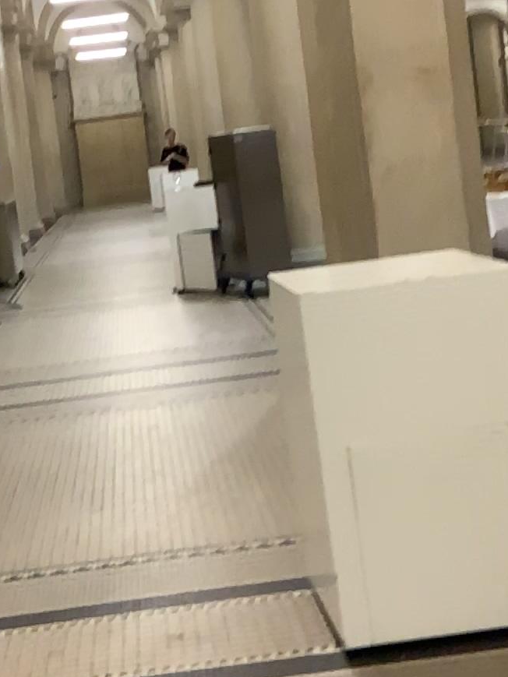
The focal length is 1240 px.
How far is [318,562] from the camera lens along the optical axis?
3943 millimetres

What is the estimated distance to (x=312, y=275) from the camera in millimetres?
3489

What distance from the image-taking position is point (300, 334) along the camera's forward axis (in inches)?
136

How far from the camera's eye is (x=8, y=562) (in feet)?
14.7

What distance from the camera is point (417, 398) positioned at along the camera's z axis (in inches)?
135

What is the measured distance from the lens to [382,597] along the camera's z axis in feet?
11.5
